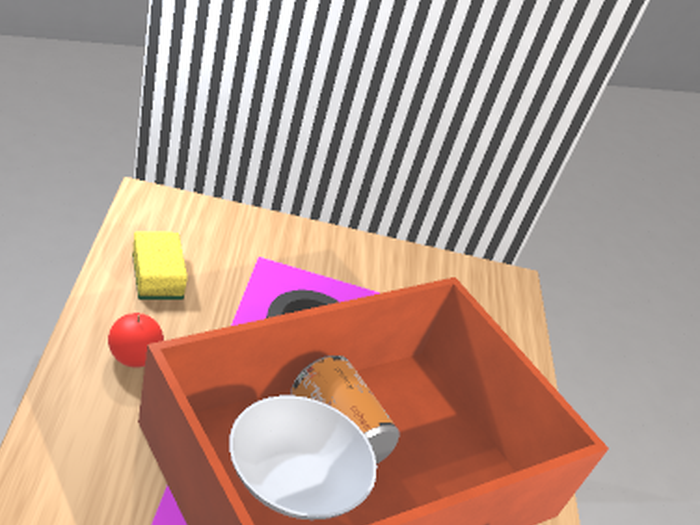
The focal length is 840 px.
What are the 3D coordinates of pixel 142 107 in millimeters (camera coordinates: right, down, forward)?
(-314, -235, 1271)

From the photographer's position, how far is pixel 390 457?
917 millimetres

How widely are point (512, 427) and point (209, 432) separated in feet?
1.091

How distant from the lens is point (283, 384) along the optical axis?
94.5 cm

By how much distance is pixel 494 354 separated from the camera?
0.948 meters

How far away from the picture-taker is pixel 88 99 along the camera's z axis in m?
2.793

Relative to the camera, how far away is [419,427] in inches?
37.88

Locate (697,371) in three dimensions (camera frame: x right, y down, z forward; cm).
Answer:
(96.2, 31.0, 247.3)

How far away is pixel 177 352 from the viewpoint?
0.811 m

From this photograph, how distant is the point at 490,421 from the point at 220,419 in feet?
1.009

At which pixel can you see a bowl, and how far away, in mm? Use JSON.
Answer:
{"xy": [302, 457], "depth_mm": 829}

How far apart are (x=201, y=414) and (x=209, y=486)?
18.3cm

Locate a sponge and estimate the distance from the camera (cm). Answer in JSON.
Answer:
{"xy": [159, 265], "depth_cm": 101.2}

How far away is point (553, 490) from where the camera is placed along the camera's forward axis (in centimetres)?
85.1

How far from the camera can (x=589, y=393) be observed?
2.286 m
